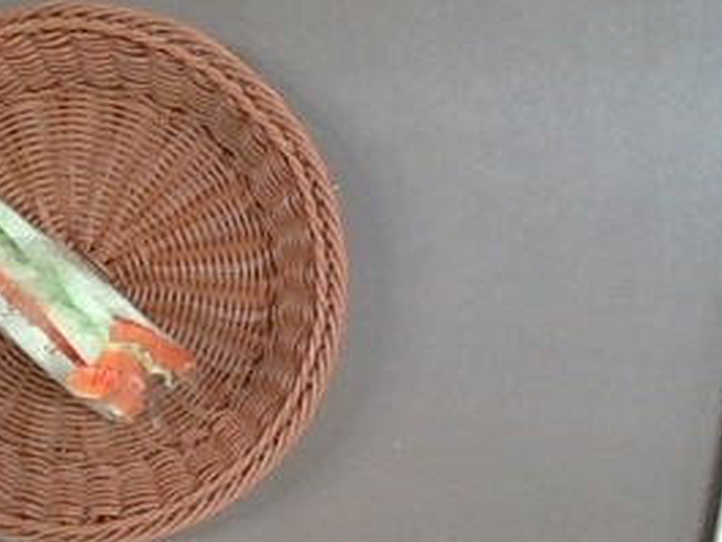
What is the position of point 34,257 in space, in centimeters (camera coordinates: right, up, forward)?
(-16.9, 0.8, 53.3)

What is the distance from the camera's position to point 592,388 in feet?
2.118

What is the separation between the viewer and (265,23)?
0.612 metres

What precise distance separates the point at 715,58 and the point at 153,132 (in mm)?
318

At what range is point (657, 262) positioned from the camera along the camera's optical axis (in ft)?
2.117

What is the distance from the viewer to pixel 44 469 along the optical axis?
59.0 cm

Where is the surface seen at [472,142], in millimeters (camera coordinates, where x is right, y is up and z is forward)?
(61, 71, 629)

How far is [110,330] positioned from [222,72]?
150 mm

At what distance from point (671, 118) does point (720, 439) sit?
19.0 cm

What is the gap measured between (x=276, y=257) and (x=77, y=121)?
13.6cm

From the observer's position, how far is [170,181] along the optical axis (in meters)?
0.597

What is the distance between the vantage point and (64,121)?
0.590 metres

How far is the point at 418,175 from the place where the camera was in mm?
627

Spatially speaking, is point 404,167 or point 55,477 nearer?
point 55,477

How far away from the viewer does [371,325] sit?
2.062 ft

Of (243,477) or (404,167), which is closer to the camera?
(243,477)

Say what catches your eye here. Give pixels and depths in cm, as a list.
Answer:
- basket (252,156): 58.6 cm
